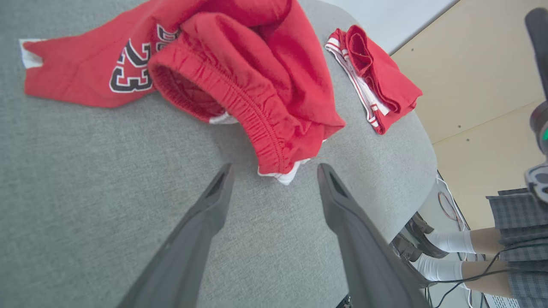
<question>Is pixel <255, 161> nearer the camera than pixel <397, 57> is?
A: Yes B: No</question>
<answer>A: Yes</answer>
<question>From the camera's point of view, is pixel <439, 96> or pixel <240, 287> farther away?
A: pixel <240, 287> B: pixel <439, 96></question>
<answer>B: pixel <439, 96></answer>
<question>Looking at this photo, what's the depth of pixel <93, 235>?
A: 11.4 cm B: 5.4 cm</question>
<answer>A: 11.4 cm</answer>
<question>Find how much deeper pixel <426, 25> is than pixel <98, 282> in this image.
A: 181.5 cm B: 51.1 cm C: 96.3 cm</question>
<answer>C: 96.3 cm</answer>
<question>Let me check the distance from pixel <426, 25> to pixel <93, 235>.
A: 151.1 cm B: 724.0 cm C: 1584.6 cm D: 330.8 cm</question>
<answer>A: 151.1 cm</answer>
